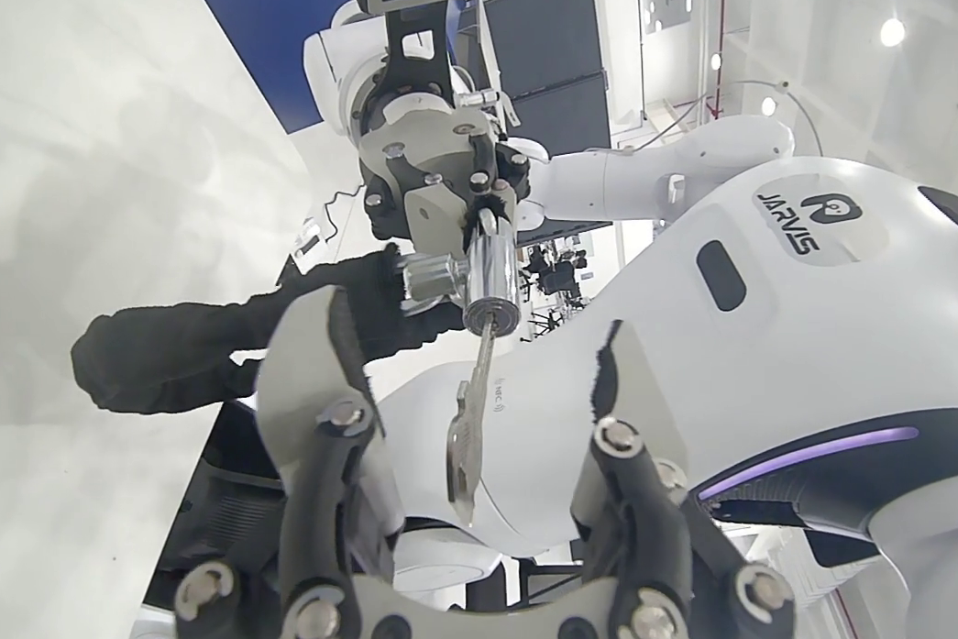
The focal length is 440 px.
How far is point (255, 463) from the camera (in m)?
0.78
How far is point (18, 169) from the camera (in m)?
0.25
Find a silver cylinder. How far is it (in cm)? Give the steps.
Pixel: (491, 282)
Edges: (467, 273), (516, 273)
Apparent size = 516 - 467 = 49 px
True size ≈ 1.6 cm
Distance from the camera = focal length * true size / apparent size = 440 * 1.6 / 49 = 14.4 cm
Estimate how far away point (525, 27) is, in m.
3.22
